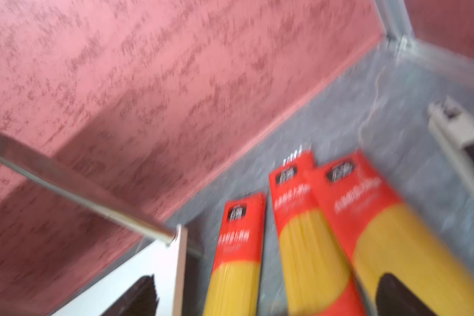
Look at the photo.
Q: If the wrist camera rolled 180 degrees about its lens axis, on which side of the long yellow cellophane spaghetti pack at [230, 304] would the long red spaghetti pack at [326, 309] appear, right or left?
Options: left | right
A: left
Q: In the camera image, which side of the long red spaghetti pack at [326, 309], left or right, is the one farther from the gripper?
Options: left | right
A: right
